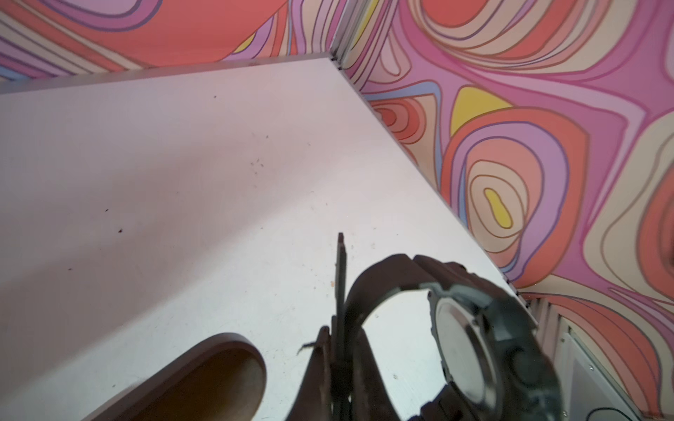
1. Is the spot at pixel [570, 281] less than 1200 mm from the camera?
yes
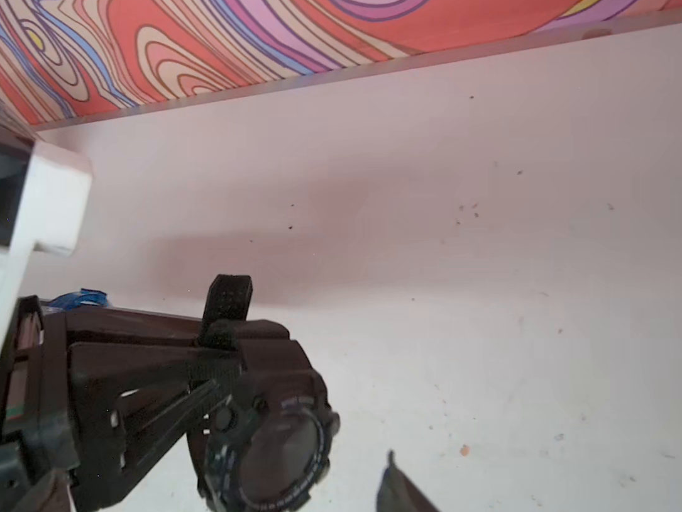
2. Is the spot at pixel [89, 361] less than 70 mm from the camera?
no
